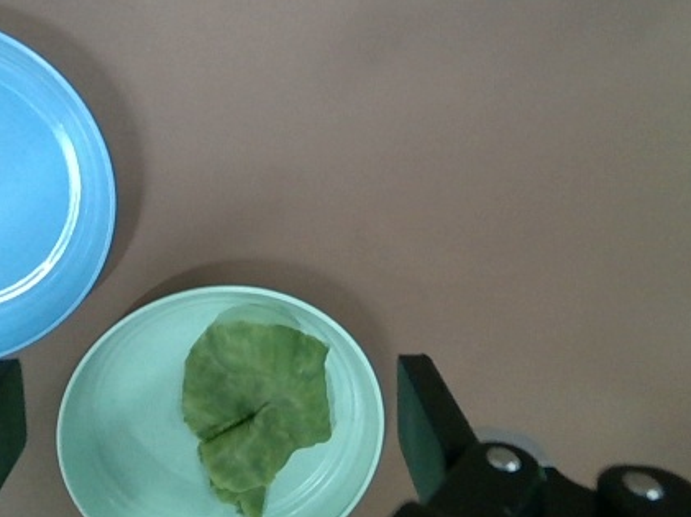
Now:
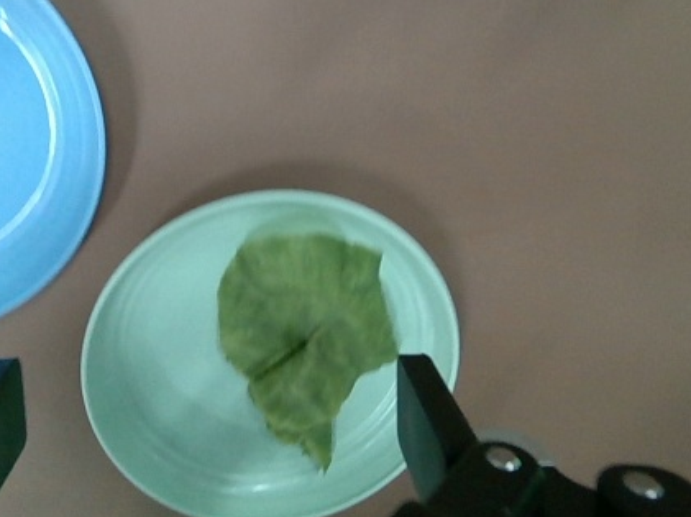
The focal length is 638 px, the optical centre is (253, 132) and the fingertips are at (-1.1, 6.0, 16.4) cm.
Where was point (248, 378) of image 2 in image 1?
[200, 439]
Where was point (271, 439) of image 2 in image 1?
[212, 495]
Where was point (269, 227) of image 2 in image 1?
[238, 312]
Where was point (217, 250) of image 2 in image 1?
[190, 325]
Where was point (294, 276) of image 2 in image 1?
[253, 357]
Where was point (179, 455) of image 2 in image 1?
[129, 499]
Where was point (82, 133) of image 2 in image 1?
[95, 213]
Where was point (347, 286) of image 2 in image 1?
[296, 372]
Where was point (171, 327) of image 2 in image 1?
[141, 386]
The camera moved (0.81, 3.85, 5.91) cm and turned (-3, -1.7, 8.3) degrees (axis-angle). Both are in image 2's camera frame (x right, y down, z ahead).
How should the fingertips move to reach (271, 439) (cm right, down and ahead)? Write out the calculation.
Same point in image 1: (212, 495)
Lens distortion: small, but there's too little parallax to triangulate reliably
Depth by eye ≈ 36.2 cm
Right of the camera ≈ 1.0 cm
Down from the camera ≈ 17.6 cm
Offset = (right, down, depth) - fingertips = (1.0, 17.6, 36.2) - (-1.1, 6.0, 16.4) = (2.1, 11.6, 19.8) cm
Between the fingers? no
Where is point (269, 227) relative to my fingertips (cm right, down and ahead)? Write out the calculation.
Same point in image 1: (238, 312)
Lens distortion: small
Corrected for the turn = (238, 312) rotated by (3, 1.7, -8.3) degrees = (280, 276)
Parallax in y = 276 - 227 = 49 px
Pixels from centre = 276 - 132 = 144 px
Depth = (focal length · move down - pixels from centre · move ahead) / parallax = (638 · 3.85 - 144 · 5.91) / 49 = (2456.3 - 851.04) / 49 = 1605.26 / 49 = 32.8 cm
Right of the camera = (x - centre x) · depth / focal length = (269 - 253) · 32.8 / 638 = 0.8 cm
Down from the camera = (y - centre y) · depth / focal length = (227 - 132) · 32.8 / 638 = 4.9 cm
Offset = (right, down, depth) - fingertips = (0.8, 4.9, 32.8) - (-1.1, 6.0, 16.4) = (1.9, -1.1, 16.4) cm
Between the fingers? no
